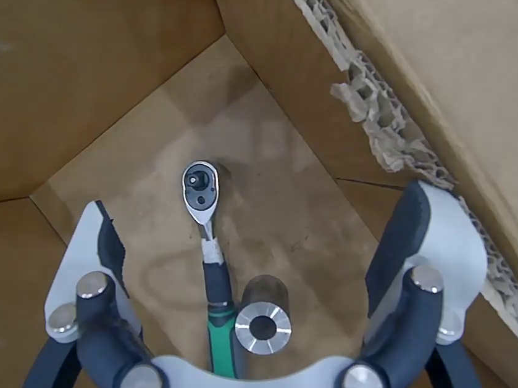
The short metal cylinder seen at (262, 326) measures 35 mm across.
